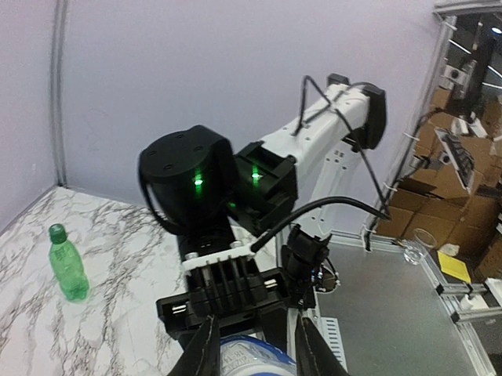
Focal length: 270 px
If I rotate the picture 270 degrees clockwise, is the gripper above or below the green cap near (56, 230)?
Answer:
Above
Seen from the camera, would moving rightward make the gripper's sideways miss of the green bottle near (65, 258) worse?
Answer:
Yes
